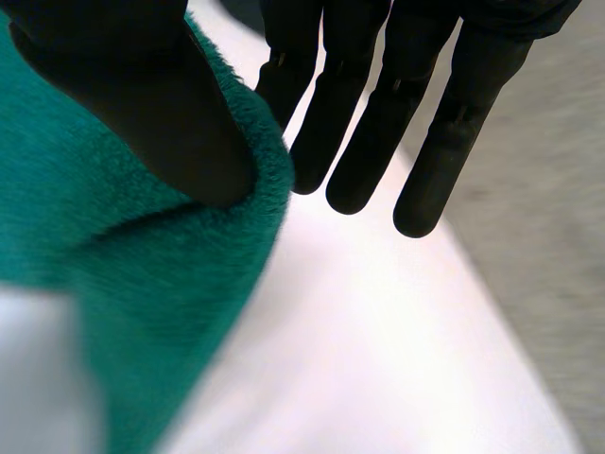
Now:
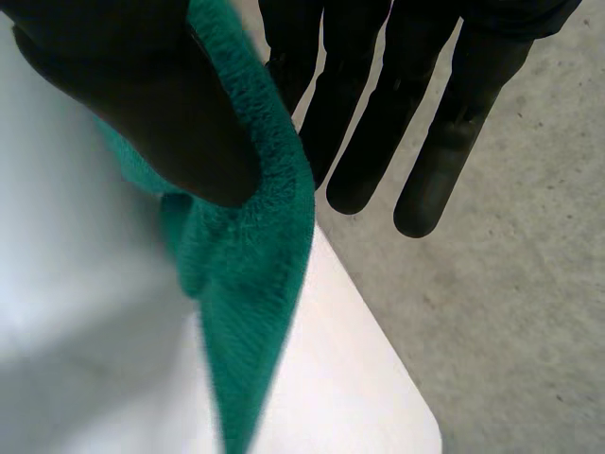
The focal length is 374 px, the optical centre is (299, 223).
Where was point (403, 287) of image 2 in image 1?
[538, 279]
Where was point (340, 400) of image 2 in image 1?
[469, 408]
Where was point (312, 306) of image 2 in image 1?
[433, 297]
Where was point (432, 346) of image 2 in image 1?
[574, 352]
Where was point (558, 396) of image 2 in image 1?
out of view
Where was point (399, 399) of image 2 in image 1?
[531, 411]
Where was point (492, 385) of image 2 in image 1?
out of view
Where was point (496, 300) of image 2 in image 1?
out of view
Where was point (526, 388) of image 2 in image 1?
out of view
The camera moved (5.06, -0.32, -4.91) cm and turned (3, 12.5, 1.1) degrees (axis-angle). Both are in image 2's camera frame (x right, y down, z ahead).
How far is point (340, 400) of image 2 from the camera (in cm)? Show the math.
In image 1: (469, 408)
Lens distortion: small
Corrected for the turn = (469, 408) rotated by (-3, -12.5, -1.1) degrees = (385, 416)
Parallax in x = 385 - 340 = 45 px
Pixels from centre = 385 - 299 = 86 px
Depth = (focal length * move right - pixels from centre * move ahead) / parallax = (374 * 5.06 - 86 * (-4.91)) / 45 = (1892.44 - (-422.26)) / 45 = 2314.7 / 45 = 51.4 cm
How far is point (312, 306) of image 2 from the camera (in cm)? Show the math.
In image 1: (433, 297)
Lens distortion: small
Corrected for the turn = (433, 297) rotated by (-3, -12.5, -1.1) degrees = (349, 312)
Parallax in x = 349 - 312 = 37 px
Pixels from centre = 349 - 299 = 50 px
Depth = (focal length * move right - pixels from centre * move ahead) / parallax = (374 * 5.06 - 50 * (-4.91)) / 37 = (1892.44 - (-245.5)) / 37 = 2137.94 / 37 = 57.8 cm
